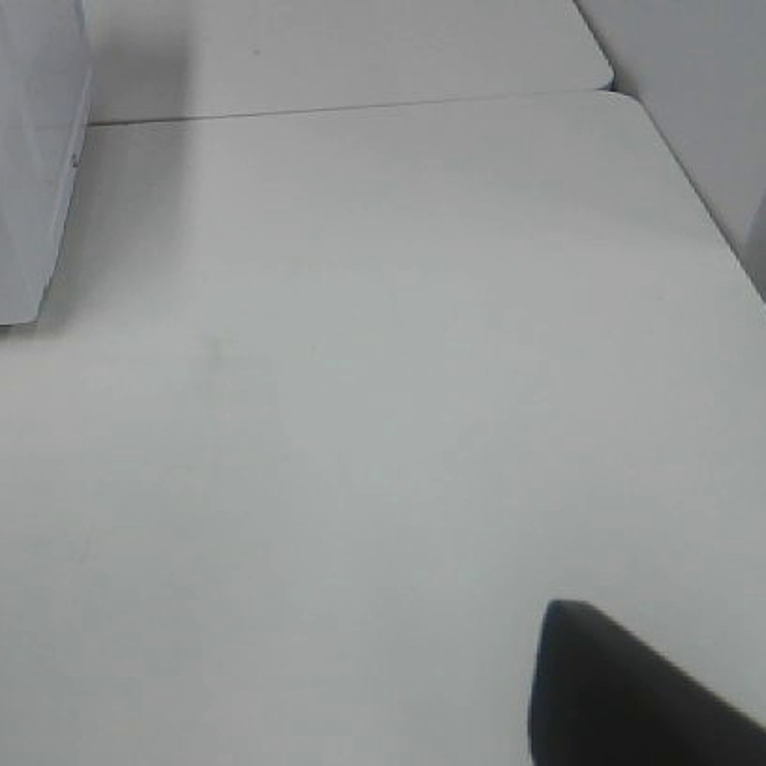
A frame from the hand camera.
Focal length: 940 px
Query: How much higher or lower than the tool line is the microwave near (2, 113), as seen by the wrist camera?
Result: 45 mm up.
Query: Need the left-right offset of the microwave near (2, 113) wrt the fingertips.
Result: 123 mm to the left.
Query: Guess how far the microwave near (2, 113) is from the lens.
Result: 477 mm.
